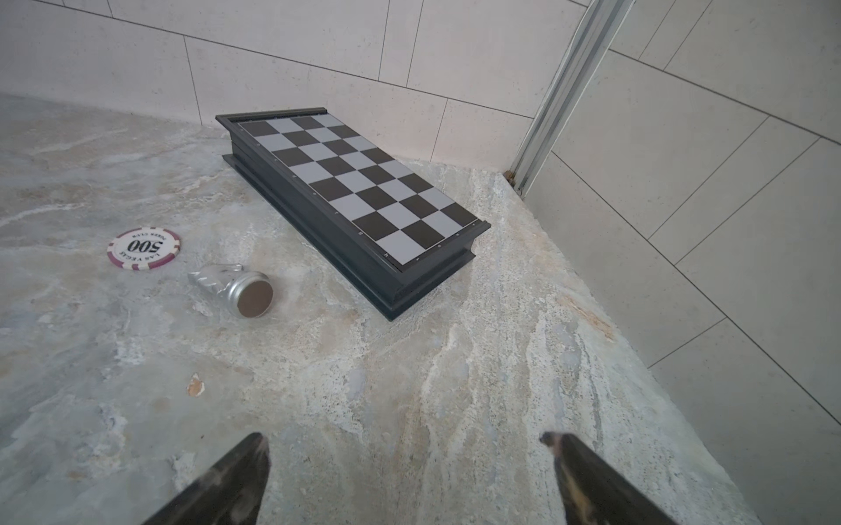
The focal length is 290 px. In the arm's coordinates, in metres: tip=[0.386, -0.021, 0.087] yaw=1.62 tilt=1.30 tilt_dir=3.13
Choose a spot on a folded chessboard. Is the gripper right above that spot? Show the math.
Folded chessboard: pixel (360, 190)
Where the gripper would land: (368, 513)
Error right in the image ≈ -0.032 m
Error up in the image ≈ 0.208 m
Image right, in the arm's axes = (cos(yaw), sin(yaw)) = (cos(1.62), sin(1.62)) = (-0.049, 0.999)
Image up, in the arm's axes = (-sin(yaw), cos(yaw)) = (-0.999, -0.049)
Move = error right · image right + error up · image up = -0.032 · (-0.049, 0.999) + 0.208 · (-0.999, -0.049) = (-0.206, -0.042) m
Goal = tip + move = (0.386, -0.021) + (-0.206, -0.042) = (0.180, -0.063) m
Length of the move = √((-0.206)² + (-0.042)²) = 0.210 m
Lined up (within 0.02 m)? 0.210 ≥ 0.02, so no
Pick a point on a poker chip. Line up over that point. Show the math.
Poker chip: pixel (143, 249)
Where the gripper would land: (368, 513)
Error right in the image ≈ -0.174 m
Error up in the image ≈ 0.137 m
Image right, in the arm's axes = (cos(yaw), sin(yaw)) = (cos(1.62), sin(1.62)) = (-0.049, 0.999)
Image up, in the arm's axes = (-sin(yaw), cos(yaw)) = (-0.999, -0.049)
Move = error right · image right + error up · image up = -0.174 · (-0.049, 0.999) + 0.137 · (-0.999, -0.049) = (-0.128, -0.181) m
Goal = tip + move = (0.386, -0.021) + (-0.128, -0.181) = (0.258, -0.202) m
Length of the move = √((-0.128)² + (-0.181)²) = 0.222 m
Lined up to begin with (within 0.02 m)? 0.222 ≥ 0.02, so no
